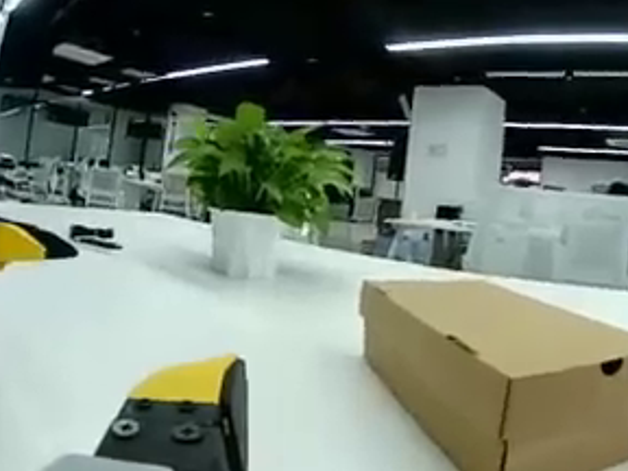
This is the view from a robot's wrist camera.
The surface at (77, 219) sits 1.36 metres from the camera.
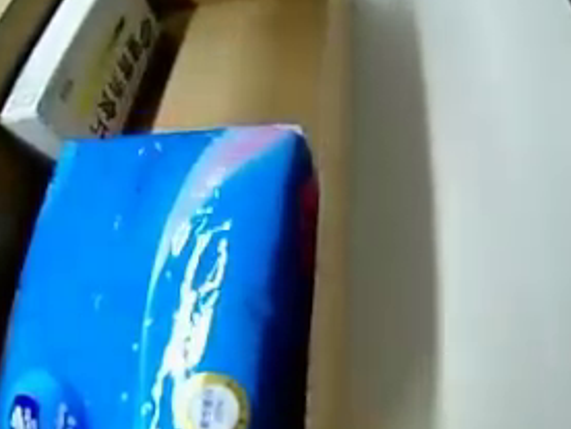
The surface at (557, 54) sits 0.20 metres from the camera.
